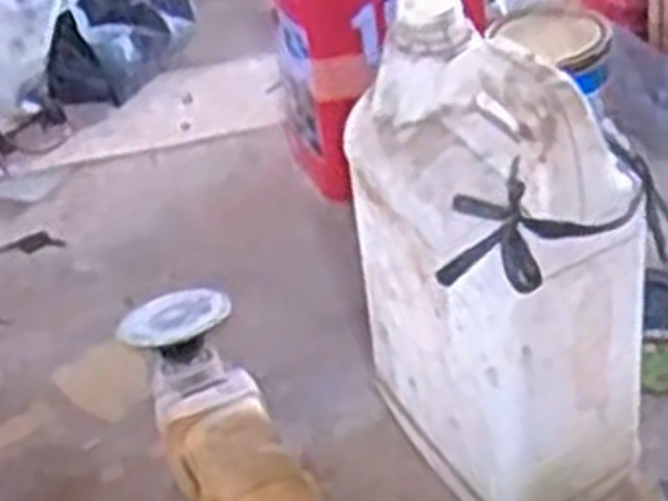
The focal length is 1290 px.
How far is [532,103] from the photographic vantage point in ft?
2.099

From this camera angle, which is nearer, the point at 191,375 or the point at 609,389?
the point at 609,389

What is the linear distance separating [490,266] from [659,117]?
0.492 m

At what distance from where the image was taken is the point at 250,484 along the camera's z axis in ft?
2.511

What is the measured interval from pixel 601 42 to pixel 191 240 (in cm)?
38.1

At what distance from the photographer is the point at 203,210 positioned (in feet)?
3.772

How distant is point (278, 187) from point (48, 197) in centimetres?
20.3

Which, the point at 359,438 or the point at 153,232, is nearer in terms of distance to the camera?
the point at 359,438

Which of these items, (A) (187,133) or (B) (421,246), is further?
(A) (187,133)

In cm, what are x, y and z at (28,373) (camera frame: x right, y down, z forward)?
(-22.7, 9.0, 101.3)

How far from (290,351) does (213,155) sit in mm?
269

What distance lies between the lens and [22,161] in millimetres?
1200

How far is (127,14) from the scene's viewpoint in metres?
1.288

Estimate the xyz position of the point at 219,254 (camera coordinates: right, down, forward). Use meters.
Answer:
(-0.094, 0.002, 1.091)

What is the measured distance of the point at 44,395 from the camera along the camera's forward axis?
0.985m

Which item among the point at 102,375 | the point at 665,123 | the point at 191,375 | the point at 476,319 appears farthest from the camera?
the point at 665,123

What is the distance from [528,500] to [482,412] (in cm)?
6.9

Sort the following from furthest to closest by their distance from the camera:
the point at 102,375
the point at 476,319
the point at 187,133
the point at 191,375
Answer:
the point at 187,133 → the point at 102,375 → the point at 191,375 → the point at 476,319

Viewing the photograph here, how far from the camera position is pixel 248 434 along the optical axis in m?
0.826

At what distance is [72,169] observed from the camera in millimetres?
1202

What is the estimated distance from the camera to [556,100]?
0.639 meters

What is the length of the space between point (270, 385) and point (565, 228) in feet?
1.259

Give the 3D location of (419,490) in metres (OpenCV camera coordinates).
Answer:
(0.057, 0.156, 0.866)
